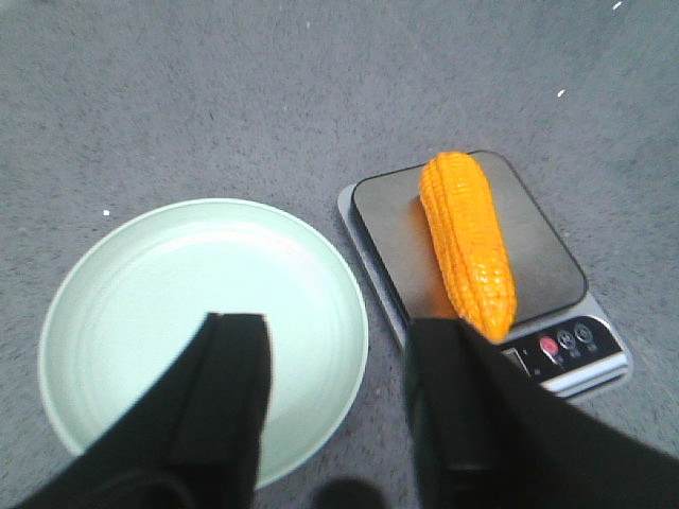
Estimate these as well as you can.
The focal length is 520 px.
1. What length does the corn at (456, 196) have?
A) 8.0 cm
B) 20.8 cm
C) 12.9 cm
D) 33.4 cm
C
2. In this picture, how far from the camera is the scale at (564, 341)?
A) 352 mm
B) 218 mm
A
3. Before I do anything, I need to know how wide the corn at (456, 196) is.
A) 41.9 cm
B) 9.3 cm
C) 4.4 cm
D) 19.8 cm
C
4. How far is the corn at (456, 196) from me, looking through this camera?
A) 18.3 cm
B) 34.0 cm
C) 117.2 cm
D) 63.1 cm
B
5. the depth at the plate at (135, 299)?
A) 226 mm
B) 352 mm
B
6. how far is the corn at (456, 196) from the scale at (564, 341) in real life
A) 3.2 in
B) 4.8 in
B
